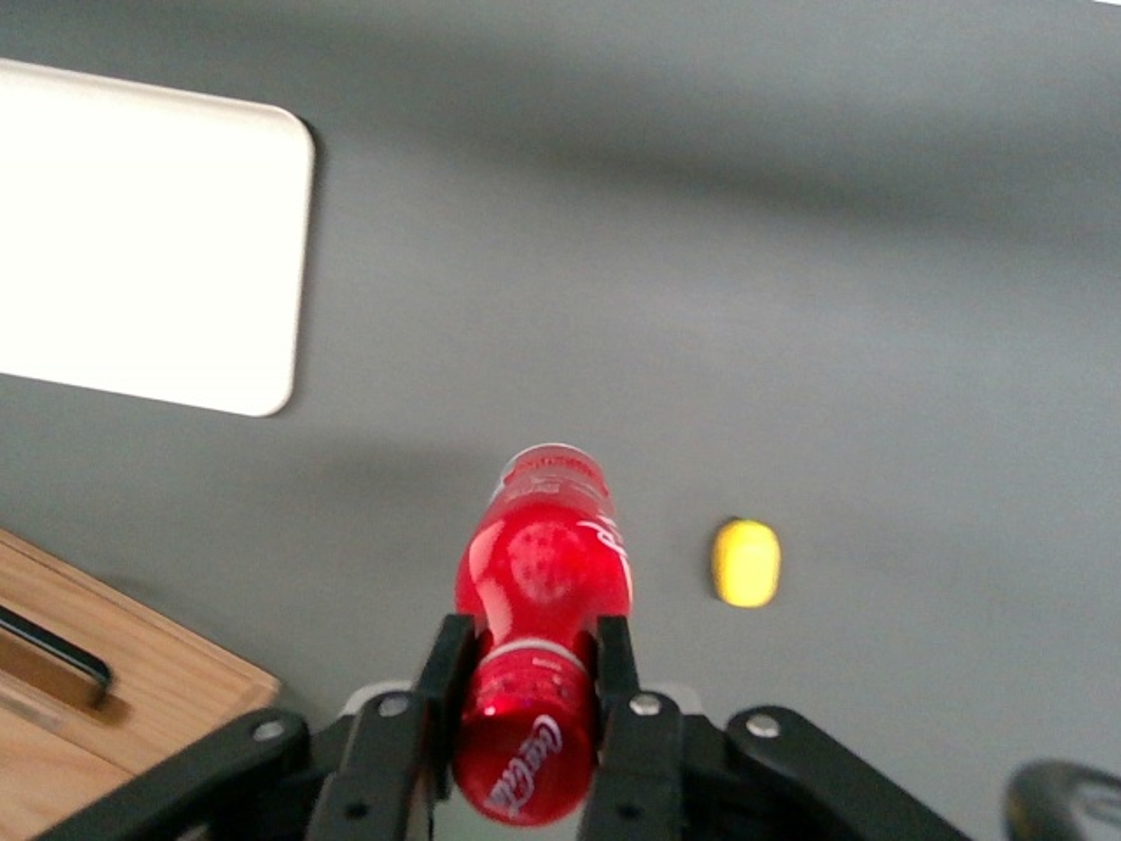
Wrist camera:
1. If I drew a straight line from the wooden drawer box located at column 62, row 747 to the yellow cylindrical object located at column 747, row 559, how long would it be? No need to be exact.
About 54 cm, straight-line.
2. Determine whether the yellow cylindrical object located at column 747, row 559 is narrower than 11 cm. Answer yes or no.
Yes
